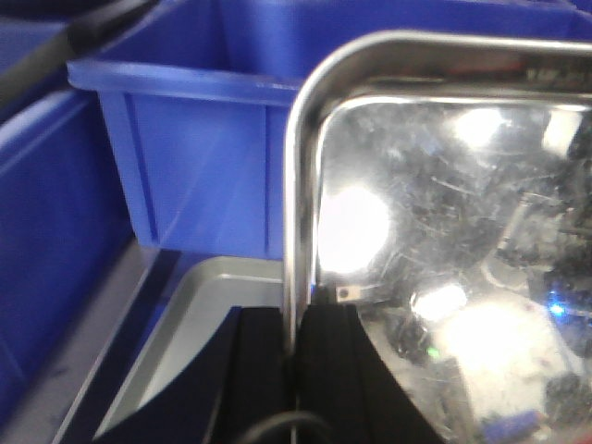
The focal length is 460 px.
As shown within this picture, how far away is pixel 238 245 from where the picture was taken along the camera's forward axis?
0.419 metres

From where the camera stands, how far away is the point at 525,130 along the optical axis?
0.159 m

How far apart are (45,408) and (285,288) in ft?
0.930

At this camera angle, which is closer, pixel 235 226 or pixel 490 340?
pixel 490 340

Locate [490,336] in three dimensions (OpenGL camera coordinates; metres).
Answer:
(0.077, -0.049, -0.173)

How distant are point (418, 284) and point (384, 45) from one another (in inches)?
3.46

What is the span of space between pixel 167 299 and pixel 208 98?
7.37 inches

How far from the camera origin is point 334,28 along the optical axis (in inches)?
24.19

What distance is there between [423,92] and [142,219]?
0.315 m

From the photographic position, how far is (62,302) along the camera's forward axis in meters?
0.374

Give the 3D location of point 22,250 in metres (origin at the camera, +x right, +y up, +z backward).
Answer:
(-0.185, -0.031, -0.322)

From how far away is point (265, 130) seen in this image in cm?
33.2

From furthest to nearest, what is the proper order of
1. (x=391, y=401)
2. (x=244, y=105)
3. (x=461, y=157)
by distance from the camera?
(x=244, y=105), (x=461, y=157), (x=391, y=401)

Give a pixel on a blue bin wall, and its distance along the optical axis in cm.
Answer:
(186, 157), 36.2 cm

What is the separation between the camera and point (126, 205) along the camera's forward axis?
43.3cm

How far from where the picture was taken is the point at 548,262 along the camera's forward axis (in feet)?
0.572

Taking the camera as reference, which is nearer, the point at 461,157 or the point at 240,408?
the point at 240,408

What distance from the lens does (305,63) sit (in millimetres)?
648
